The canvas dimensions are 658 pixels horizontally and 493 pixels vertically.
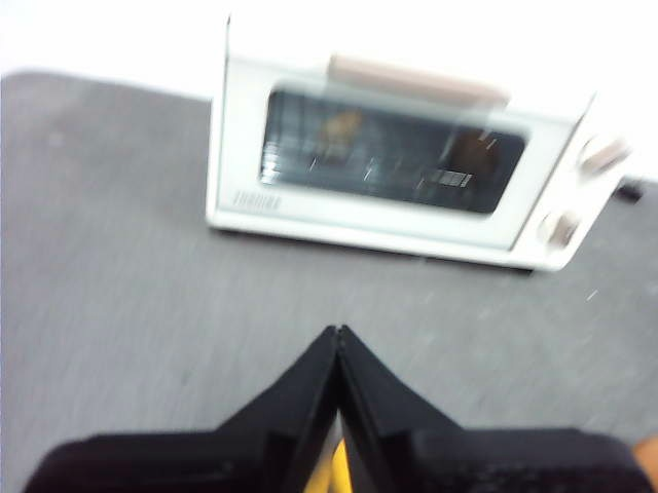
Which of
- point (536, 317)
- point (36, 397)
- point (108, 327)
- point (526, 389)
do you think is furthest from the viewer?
point (536, 317)

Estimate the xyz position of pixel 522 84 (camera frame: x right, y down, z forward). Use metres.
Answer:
(0.144, -0.126, 0.365)

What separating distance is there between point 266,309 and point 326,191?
0.118m

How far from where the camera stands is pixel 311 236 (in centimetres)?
44.4

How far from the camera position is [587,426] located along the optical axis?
0.363 metres

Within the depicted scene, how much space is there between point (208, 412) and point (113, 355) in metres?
0.080

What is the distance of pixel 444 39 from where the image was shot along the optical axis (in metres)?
0.395

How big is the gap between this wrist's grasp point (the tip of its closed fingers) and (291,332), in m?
0.260

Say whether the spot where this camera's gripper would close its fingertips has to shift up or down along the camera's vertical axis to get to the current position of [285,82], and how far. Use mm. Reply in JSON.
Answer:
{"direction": "up", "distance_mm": 154}

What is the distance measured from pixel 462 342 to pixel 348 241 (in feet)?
0.456

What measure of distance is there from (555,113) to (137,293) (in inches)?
14.52

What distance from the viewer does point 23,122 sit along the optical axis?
0.559 metres

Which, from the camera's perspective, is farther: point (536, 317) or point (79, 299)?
point (536, 317)

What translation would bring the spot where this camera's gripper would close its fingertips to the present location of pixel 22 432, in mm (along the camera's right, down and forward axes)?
(-184, 79, 148)

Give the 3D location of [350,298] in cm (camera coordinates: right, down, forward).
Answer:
(1.2, 4.7, 42.7)

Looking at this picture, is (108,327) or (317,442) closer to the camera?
(317,442)

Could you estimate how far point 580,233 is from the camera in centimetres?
45.4

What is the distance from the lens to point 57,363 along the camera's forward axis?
0.312m

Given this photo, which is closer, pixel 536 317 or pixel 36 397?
pixel 36 397

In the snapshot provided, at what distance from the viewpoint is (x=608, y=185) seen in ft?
1.378

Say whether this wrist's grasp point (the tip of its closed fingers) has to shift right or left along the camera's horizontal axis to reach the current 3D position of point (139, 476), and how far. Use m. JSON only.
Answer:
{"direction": "left", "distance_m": 0.023}

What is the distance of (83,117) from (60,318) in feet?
1.187

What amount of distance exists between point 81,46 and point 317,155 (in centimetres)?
50.2

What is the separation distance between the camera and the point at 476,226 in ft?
1.488

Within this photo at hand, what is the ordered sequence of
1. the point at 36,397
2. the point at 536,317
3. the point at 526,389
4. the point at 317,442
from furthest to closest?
the point at 536,317 → the point at 526,389 → the point at 36,397 → the point at 317,442

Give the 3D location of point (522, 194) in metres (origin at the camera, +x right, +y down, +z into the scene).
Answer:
(0.172, -0.049, 0.434)

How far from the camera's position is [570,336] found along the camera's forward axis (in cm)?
44.7
